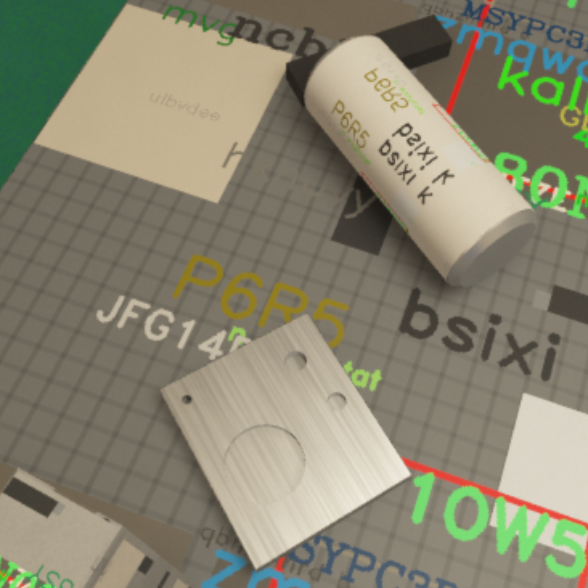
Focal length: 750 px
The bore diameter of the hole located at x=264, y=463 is 36 mm.
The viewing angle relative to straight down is 27 degrees.
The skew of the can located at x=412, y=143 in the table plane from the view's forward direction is 31 degrees.
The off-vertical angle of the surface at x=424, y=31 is 90 degrees.
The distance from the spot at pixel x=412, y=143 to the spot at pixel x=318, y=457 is 152 mm.
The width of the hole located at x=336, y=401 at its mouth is 9 mm.
